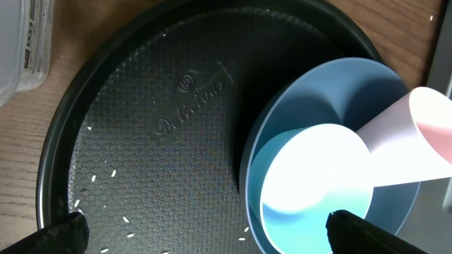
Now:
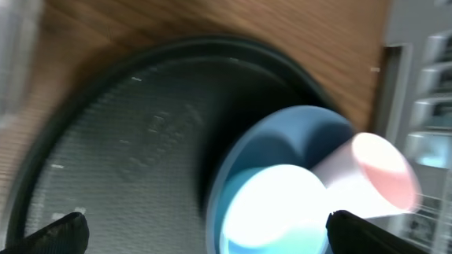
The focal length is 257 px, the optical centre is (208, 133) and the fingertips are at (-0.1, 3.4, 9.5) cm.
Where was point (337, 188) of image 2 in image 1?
[386, 150]
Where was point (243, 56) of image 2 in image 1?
[278, 6]
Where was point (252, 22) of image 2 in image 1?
out of view
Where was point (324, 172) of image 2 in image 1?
[371, 133]
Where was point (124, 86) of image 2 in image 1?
[150, 42]
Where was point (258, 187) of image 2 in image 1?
[295, 150]
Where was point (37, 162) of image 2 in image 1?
[64, 124]
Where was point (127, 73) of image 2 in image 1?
[153, 28]
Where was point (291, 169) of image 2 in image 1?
[334, 129]
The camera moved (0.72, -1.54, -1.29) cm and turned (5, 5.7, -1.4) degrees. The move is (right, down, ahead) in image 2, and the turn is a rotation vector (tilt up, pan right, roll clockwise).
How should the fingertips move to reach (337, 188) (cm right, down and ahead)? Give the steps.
Same point in image 1: (386, 150)
Lens distortion: small, but the shift is too small to rely on once the turn is undone
Depth: about 23.9 cm
Right of the camera = (x - centre x) * depth / focal length = (337 - 208) * 23.9 / 257 = 12.0 cm
Down from the camera = (y - centre y) * depth / focal length = (188 - 133) * 23.9 / 257 = 5.1 cm
Offset = (right, down, depth) - fingertips = (12.0, 5.1, 23.9) - (-0.1, 3.4, 9.5) = (12.1, 1.7, 14.4) cm
Would closing now pinch that exact spot? no
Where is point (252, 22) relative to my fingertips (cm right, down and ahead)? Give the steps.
Same point in image 1: out of view, so can't triangulate
Depth: about 26.2 cm
Right of the camera: about 4.5 cm
Down from the camera: about -11.5 cm
Offset = (right, down, depth) - fingertips = (4.5, -11.5, 26.2) - (-0.1, 3.4, 9.5) = (4.6, -14.9, 16.7) cm
Would closing now pinch that exact spot? no
